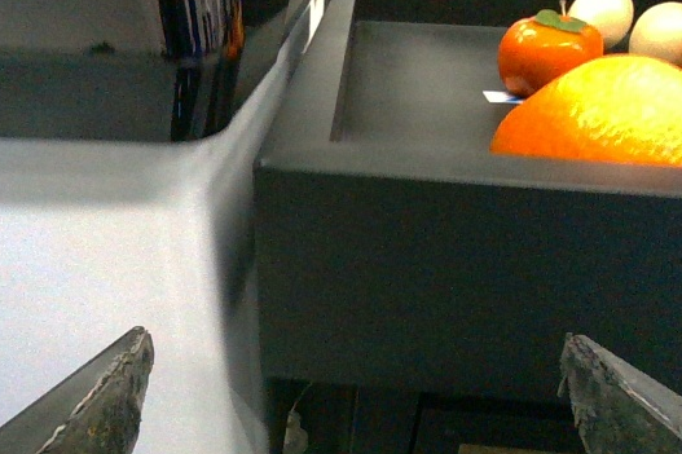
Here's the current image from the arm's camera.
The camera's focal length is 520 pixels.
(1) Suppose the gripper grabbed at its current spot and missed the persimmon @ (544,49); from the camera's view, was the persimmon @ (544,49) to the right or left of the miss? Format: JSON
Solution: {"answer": "right"}
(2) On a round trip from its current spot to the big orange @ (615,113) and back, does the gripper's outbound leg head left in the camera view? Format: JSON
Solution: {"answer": "no"}
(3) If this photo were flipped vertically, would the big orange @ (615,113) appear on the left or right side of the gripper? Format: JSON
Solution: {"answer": "right"}
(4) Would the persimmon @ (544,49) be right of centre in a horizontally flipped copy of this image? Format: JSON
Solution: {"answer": "no"}
